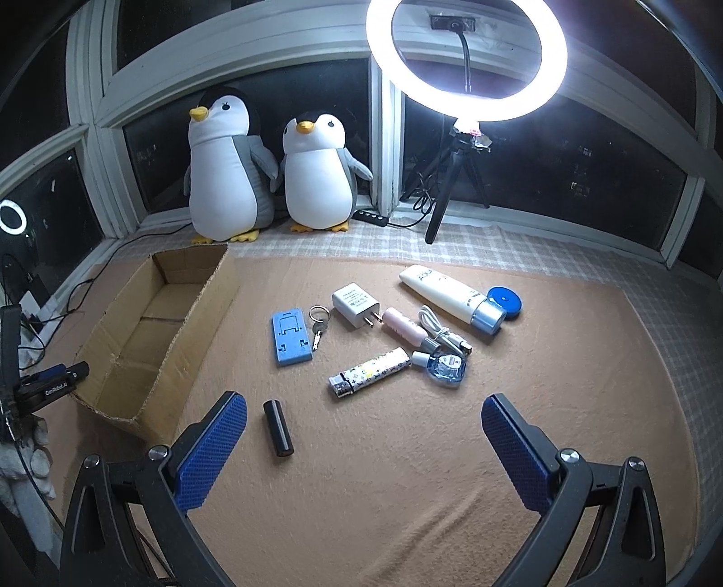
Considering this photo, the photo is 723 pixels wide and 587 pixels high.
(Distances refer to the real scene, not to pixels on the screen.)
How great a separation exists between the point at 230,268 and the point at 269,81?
388mm

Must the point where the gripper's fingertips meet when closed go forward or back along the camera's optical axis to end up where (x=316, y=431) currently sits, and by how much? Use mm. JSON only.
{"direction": "forward", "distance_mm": 105}

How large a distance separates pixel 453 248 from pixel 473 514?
39.2 centimetres

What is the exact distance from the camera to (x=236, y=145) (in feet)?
1.235

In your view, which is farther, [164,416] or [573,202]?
[573,202]

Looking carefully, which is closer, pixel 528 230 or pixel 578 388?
pixel 578 388

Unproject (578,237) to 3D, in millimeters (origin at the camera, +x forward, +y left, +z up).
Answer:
(502, -515, 183)

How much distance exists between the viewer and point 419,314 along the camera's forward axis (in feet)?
1.055

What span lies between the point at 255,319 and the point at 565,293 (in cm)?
46.2

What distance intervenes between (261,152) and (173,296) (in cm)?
28.5

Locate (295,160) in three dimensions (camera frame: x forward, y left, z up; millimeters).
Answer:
(398, 111, 252)

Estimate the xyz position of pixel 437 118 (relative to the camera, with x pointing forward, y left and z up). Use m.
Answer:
(0.399, -0.133, 0.349)

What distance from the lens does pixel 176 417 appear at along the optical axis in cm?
22.4

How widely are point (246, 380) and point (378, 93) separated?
1.562 ft

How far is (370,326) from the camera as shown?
0.315 meters

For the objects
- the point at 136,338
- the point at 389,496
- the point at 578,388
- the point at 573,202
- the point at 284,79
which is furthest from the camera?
the point at 573,202

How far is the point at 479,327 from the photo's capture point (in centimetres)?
30.2

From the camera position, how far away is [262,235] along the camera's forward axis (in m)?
0.490

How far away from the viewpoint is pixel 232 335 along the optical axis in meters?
0.314

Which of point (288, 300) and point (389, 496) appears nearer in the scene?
point (389, 496)

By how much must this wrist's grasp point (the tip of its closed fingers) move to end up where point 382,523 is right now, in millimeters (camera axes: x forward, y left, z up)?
(46, -14, -131)

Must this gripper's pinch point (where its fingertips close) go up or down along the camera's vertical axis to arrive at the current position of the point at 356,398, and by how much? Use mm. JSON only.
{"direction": "down", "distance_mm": 45}

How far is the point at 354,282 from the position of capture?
380mm

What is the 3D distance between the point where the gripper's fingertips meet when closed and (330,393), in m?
0.144

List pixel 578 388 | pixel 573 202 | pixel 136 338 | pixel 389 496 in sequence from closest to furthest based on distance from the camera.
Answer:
pixel 389 496, pixel 578 388, pixel 136 338, pixel 573 202

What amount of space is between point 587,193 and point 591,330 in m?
0.390

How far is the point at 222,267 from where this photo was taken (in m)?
0.315
